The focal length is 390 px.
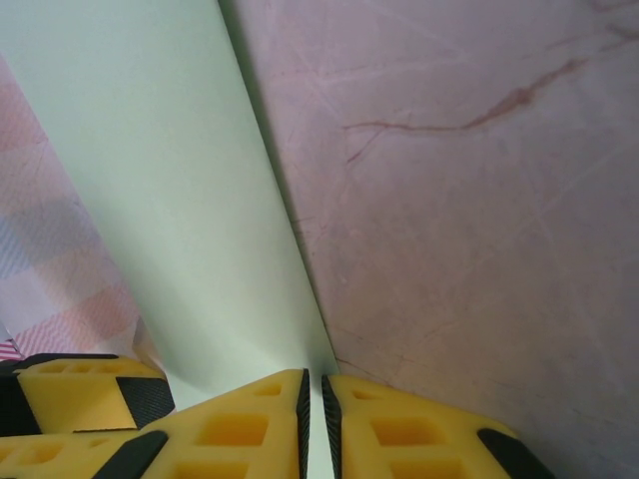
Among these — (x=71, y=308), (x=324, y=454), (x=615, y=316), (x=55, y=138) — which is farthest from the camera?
(x=71, y=308)

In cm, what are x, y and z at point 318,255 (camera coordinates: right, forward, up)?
(0.1, 7.5, -0.3)

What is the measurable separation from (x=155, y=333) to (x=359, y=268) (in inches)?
4.45

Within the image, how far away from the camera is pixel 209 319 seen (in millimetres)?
115

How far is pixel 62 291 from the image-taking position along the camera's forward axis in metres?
0.227

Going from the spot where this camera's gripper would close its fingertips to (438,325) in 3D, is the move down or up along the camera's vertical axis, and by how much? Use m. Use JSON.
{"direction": "up", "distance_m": 0.021}

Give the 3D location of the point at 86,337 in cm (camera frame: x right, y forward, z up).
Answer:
(-14.1, 24.0, -6.0)

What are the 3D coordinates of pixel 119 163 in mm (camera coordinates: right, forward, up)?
(-55, 109, 22)

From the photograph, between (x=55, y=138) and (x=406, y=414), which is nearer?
(x=406, y=414)

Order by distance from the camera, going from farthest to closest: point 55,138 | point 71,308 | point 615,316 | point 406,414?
point 71,308
point 55,138
point 406,414
point 615,316

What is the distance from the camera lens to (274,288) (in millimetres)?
86

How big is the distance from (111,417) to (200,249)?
0.117m

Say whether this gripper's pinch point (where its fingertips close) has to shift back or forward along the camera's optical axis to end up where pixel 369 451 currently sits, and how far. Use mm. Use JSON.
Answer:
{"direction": "back", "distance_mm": 36}

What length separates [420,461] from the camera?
5.6cm

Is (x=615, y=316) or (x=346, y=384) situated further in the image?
(x=346, y=384)

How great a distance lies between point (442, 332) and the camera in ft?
0.211

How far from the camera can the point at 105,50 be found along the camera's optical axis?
0.292 ft

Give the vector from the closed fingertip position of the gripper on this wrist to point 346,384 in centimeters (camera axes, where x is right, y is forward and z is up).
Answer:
(0.5, -1.3, 0.6)

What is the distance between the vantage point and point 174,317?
13.2 cm

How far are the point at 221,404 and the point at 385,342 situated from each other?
0.033 meters

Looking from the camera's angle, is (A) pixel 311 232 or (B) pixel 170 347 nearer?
(A) pixel 311 232

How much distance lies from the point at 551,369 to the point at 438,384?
0.020 meters

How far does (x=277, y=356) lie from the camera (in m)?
0.099

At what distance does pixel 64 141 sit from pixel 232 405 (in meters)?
0.107

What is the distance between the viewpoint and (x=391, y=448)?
57mm

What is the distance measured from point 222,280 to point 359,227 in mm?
48

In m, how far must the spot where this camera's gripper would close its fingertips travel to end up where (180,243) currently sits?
0.053
